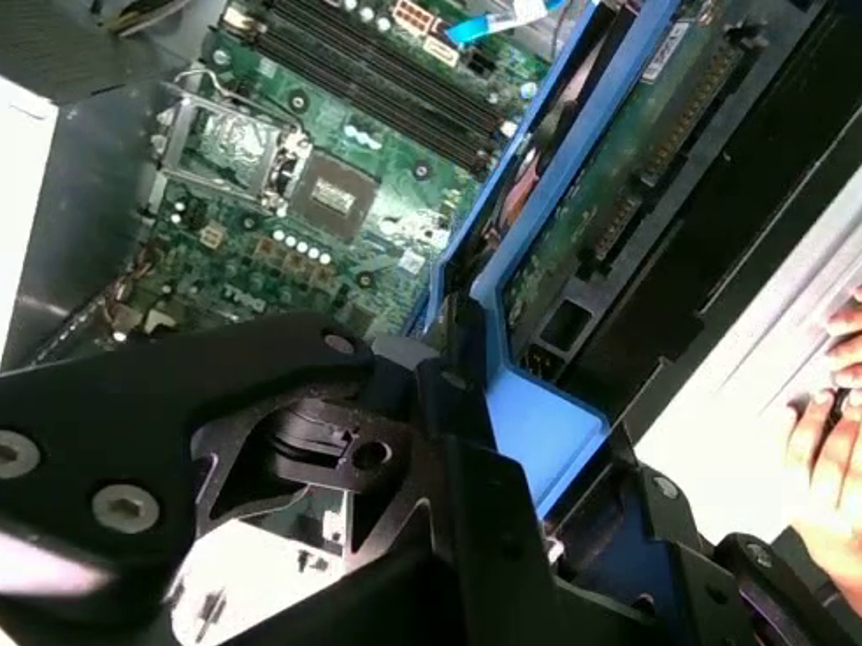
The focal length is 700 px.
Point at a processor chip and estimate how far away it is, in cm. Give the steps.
Location: (334, 197)
Edges: (300, 180), (367, 213)
Size in pixels = √((367 − 300)² + (213 − 180)²) = 75 px
Real size ≈ 4.2 cm
Depth = focal length × real size ÷ size in pixels = 700 × 4.2 ÷ 75 = 39.2 cm
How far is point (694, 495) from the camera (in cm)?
54.7
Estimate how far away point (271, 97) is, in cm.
37.4
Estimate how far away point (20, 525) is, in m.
0.061
